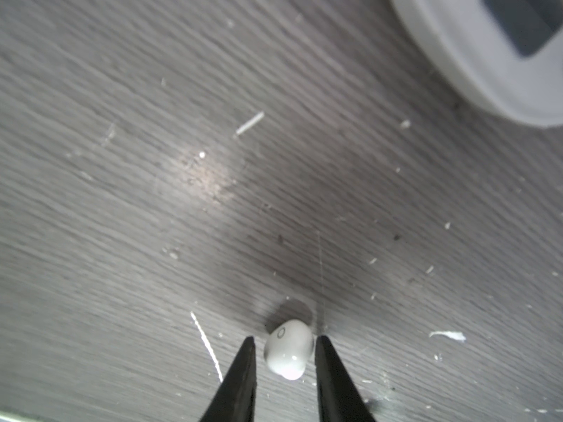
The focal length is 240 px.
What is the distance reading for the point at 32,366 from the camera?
0.12 metres

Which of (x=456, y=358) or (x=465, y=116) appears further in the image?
(x=456, y=358)

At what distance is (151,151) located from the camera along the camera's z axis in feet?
0.23

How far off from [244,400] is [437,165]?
0.276ft

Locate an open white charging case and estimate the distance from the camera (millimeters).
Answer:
(506,69), 44 millimeters

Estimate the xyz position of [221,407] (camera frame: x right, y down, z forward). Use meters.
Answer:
(-0.016, 0.048, 0.061)

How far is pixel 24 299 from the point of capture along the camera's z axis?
0.324 ft

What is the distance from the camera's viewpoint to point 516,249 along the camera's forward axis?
0.08 m

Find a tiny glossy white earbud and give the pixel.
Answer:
(289, 349)

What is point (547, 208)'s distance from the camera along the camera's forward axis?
72 millimetres

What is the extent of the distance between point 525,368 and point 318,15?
0.530 ft

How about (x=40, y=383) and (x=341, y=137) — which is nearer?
(x=341, y=137)

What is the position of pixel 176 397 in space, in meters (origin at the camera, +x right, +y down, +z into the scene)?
(-0.056, 0.094, 0.127)

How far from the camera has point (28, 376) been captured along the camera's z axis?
123 mm

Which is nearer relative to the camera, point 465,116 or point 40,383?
point 465,116

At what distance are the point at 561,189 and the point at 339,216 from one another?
0.07 m

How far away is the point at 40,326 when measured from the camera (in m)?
0.10

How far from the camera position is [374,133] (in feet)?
0.21

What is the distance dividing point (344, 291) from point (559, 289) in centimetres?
8.1
